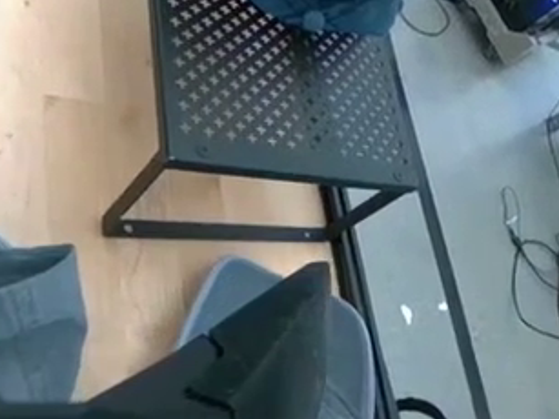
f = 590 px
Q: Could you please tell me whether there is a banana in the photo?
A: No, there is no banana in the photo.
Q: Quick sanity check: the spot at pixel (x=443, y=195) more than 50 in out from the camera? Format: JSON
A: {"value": true}
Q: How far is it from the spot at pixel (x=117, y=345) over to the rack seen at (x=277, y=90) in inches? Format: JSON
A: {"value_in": 8.6}
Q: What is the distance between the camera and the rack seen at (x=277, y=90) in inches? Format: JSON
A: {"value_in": 17.3}
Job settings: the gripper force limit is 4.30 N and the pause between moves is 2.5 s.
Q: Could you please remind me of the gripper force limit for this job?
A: The gripper force limit is 4.30 N.
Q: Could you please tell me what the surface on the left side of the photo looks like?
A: Light-coloured wood.
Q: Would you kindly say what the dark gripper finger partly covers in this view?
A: It partly covers a rounded blue-grey item that looks like a cap.
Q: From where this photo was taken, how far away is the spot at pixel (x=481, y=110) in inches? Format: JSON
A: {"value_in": 94.9}
